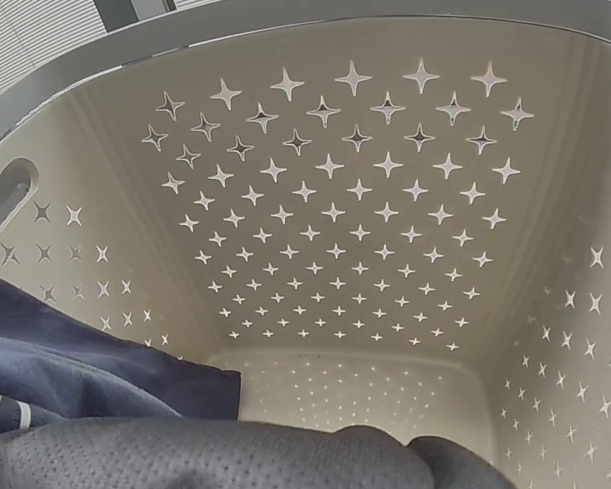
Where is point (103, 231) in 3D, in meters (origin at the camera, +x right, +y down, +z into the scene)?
(-0.153, -0.017, 0.267)

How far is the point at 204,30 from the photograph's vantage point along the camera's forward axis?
0.727 ft

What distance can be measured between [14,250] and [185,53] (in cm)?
16.4

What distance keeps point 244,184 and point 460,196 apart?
156 millimetres

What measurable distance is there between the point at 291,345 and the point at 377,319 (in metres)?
0.106

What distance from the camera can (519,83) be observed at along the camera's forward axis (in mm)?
218

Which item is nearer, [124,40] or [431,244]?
[124,40]

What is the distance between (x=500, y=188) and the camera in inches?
10.34

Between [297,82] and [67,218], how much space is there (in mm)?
179

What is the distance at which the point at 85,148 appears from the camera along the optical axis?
0.800 ft

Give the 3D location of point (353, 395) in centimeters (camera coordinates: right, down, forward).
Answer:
(5.5, 15.5, 37.9)

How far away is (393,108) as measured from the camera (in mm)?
244

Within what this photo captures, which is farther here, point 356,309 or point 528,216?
point 356,309

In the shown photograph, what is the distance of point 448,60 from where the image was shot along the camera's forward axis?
0.221 m

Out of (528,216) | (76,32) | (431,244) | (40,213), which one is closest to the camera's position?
(40,213)

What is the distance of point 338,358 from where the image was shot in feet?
1.364

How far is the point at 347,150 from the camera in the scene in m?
0.265

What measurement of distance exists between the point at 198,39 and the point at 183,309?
24.4cm

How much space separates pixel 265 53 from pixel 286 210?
11.7 centimetres

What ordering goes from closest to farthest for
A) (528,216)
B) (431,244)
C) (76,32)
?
(528,216), (431,244), (76,32)

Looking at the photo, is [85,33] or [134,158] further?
[85,33]

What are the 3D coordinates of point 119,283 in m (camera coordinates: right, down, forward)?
(-0.151, 0.027, 0.284)

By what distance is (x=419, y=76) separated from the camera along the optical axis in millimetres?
229
